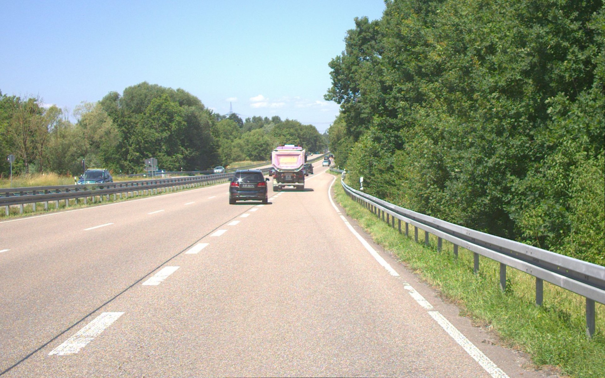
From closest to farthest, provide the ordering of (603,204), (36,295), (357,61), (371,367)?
(371,367), (36,295), (603,204), (357,61)

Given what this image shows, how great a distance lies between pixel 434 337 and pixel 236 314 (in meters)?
2.56

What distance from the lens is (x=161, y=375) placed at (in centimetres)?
827

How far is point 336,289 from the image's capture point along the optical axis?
14601 mm

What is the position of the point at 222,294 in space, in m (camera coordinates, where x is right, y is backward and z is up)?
(-1.01, -13.87, -1.40)

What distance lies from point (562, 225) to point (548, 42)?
3.78 m

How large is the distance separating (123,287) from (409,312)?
4.32 m

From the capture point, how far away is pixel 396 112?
181ft

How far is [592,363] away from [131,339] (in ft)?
14.1

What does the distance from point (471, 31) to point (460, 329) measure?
45.4ft

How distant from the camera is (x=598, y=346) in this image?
8.35 m

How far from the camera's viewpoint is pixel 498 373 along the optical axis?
841 cm

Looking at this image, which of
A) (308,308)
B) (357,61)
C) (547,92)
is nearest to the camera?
(308,308)

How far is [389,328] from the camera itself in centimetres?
1084

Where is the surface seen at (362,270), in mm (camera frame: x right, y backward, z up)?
(1000, -17457, -1365)

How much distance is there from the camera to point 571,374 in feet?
26.6

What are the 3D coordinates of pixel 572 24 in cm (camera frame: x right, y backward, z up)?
(536, -2128, 314)

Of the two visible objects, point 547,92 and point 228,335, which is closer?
point 228,335

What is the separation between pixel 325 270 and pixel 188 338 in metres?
7.35

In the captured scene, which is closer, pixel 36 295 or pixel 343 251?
pixel 36 295

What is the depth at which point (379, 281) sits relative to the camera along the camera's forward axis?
15676 mm

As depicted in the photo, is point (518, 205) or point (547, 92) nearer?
point (518, 205)

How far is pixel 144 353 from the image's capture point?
30.5ft
